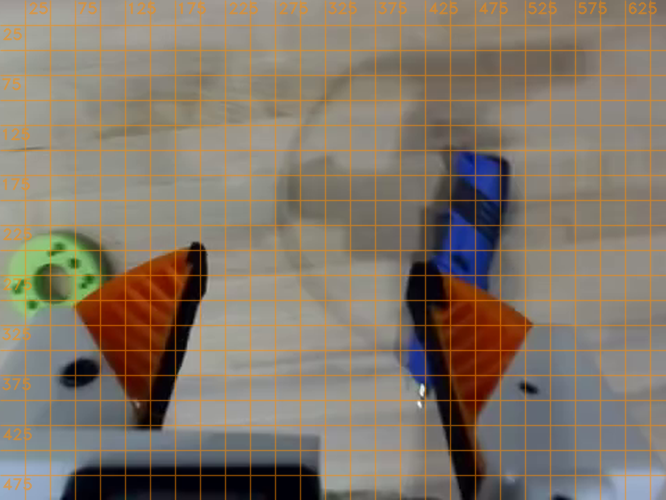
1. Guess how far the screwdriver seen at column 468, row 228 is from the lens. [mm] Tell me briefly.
The depth is 411mm.
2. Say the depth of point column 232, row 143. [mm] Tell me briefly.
It's 435mm away.
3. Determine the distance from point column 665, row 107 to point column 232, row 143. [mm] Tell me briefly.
Looks like 356mm.
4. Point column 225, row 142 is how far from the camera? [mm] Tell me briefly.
Maybe 434mm.
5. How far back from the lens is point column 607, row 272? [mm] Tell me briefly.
Roughly 454mm from the viewpoint.
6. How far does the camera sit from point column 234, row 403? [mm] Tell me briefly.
Roughly 483mm from the viewpoint.
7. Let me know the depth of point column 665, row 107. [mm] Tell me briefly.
Roughly 427mm.
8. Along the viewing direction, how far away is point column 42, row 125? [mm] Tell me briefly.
I'd estimate 432mm.
